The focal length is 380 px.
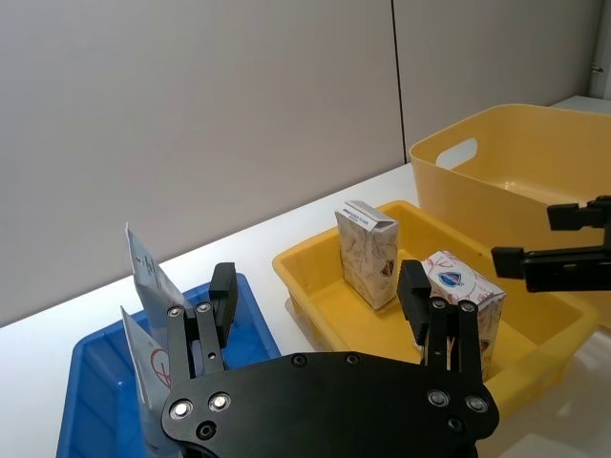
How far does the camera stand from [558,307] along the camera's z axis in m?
0.301

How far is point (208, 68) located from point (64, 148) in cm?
21.5

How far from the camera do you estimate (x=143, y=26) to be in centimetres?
45.4

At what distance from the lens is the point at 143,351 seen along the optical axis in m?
0.232

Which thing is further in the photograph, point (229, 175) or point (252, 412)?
point (229, 175)

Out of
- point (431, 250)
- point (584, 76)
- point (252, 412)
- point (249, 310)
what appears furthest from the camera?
point (584, 76)

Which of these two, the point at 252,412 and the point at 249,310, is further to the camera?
the point at 249,310

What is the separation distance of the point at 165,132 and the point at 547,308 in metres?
0.494

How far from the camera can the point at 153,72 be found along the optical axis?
1.581 feet

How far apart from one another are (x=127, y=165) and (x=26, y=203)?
0.137 m

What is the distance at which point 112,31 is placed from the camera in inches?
17.51

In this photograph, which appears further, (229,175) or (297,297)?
(229,175)

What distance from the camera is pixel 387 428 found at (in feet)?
0.311

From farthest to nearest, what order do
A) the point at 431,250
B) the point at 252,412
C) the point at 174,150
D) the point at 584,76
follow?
the point at 584,76 > the point at 174,150 > the point at 431,250 > the point at 252,412

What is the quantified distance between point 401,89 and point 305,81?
18.1 cm

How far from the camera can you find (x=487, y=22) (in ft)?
2.089

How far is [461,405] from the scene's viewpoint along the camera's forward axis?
0.100m

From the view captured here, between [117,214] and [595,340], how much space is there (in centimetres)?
59.0

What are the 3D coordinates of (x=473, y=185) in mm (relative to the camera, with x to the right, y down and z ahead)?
(174, -50, 390)

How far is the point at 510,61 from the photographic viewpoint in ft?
2.281

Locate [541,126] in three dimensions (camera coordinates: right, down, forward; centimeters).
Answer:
(31.3, -14.2, 49.4)

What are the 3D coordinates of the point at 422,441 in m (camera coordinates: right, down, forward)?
(0.029, 0.051, 0.092)

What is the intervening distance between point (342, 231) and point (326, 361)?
0.312m
